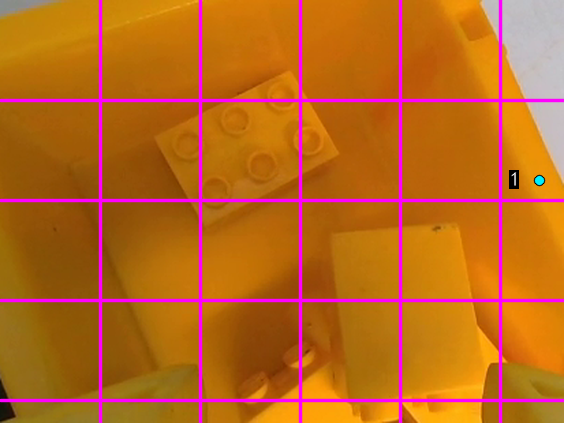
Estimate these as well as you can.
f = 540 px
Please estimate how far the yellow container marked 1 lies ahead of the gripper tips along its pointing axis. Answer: 4.1 centimetres
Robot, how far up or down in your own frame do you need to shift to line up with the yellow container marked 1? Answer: 2.2 centimetres up
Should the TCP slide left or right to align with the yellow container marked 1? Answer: right
